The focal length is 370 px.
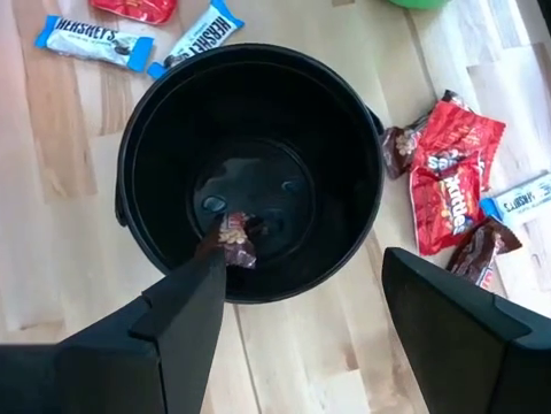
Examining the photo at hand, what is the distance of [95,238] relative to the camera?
1.005 ft

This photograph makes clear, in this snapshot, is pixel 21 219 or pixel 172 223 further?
pixel 21 219

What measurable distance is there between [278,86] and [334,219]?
99 mm

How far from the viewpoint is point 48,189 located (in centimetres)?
30.9

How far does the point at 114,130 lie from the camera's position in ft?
1.049

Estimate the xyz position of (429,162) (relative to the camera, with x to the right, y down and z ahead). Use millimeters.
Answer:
(133, -38, 319)

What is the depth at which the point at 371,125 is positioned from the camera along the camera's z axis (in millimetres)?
213

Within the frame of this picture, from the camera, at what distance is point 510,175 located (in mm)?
340

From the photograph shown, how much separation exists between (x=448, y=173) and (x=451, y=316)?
0.267m

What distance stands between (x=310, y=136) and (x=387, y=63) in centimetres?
12.4

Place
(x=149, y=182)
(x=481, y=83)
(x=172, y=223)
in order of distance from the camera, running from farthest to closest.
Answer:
(x=481, y=83), (x=172, y=223), (x=149, y=182)

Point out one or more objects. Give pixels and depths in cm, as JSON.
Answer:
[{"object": "black cup", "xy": [145, 128], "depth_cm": 21.6}, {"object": "brown candy", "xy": [237, 235], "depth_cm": 25.0}]

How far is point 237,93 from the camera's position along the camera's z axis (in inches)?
10.12

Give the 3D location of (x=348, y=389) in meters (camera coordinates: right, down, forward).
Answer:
(0.059, 0.148, 0.303)

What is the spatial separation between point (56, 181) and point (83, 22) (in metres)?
0.144

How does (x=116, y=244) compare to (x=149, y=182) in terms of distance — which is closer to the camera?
(x=149, y=182)

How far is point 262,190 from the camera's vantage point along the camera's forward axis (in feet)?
1.048

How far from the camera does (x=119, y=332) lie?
61 millimetres
